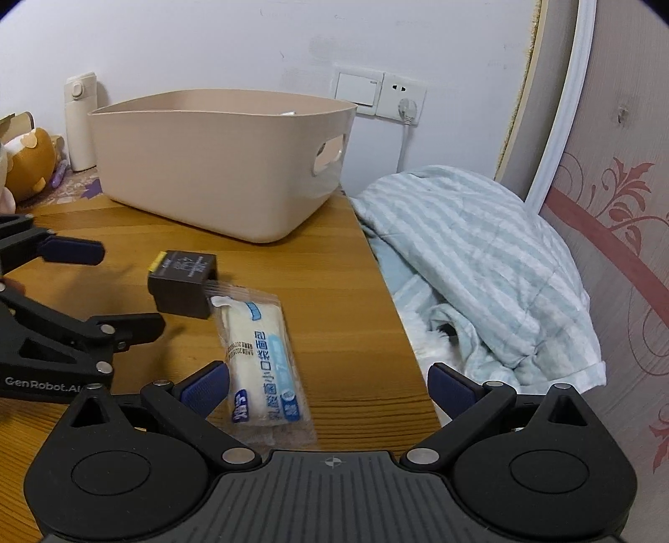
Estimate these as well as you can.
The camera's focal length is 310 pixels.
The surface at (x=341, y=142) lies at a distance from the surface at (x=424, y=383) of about 24.9 centimeters.
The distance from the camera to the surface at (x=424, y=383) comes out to 18.4 centimeters.
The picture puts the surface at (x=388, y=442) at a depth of 15.1 centimeters.
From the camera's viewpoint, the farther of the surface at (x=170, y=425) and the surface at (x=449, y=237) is the surface at (x=449, y=237).
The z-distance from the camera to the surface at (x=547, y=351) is 23.7 centimeters.
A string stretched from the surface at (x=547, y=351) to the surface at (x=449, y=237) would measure 16.6 centimeters.
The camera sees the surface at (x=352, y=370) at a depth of 18.5 centimeters.
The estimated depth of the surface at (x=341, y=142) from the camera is 30.0 centimeters.
